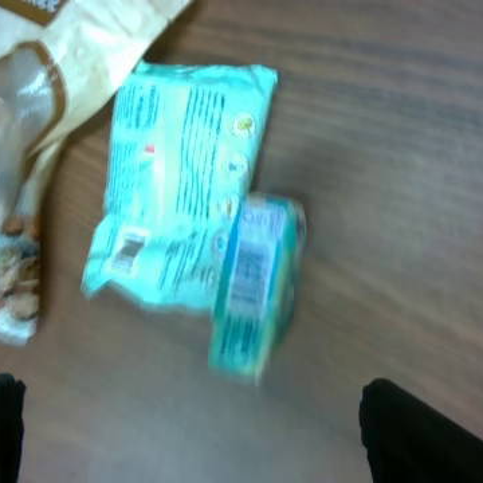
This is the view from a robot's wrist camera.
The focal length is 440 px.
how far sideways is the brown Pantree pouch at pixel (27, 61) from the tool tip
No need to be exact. left 3 inches
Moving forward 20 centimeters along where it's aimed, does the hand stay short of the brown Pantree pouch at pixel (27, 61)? nope
